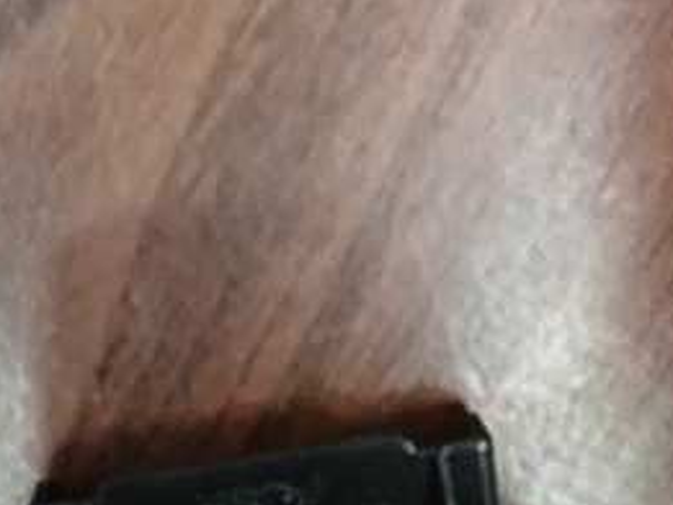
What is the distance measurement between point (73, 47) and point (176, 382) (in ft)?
0.123

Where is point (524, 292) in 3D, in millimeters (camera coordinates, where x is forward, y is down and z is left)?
(95, 5, -21)

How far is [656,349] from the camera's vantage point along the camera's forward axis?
0.321 ft

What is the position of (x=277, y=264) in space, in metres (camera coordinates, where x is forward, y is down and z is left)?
(0.091, 0.001, 0.006)

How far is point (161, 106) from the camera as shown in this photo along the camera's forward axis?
8.7 centimetres

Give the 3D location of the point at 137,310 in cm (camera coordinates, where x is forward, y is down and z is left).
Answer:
(9.1, 0.6, 2.1)

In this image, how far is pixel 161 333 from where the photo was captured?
0.091 m

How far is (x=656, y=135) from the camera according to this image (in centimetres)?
9.3

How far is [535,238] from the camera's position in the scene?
94 millimetres

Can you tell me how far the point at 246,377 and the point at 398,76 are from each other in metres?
0.036

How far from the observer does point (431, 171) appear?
0.299ft

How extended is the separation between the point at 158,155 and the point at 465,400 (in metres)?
0.043

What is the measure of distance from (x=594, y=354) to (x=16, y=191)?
6.7 cm

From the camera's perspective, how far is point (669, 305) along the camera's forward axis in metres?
0.097

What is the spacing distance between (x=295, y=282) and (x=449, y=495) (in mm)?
28

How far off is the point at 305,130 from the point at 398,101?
1.0cm

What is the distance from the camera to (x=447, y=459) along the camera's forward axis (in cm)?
9.1

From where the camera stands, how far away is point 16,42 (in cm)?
8.4
